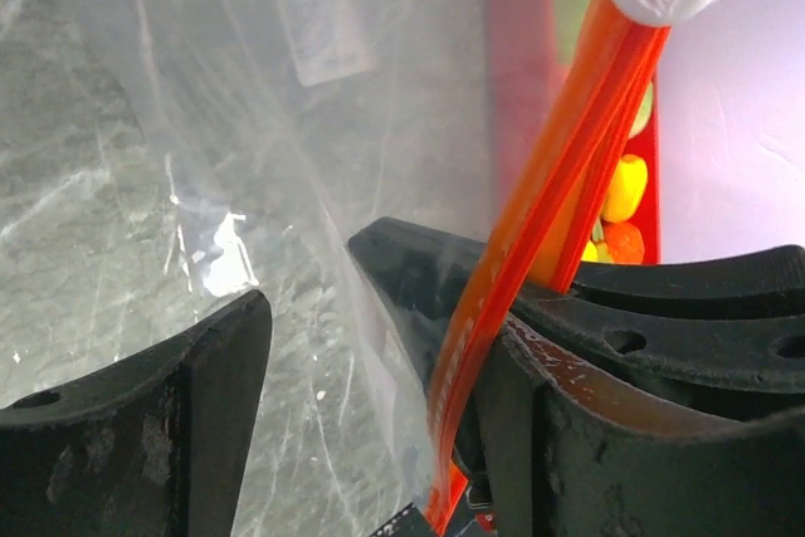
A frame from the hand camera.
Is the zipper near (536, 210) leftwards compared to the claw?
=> nope
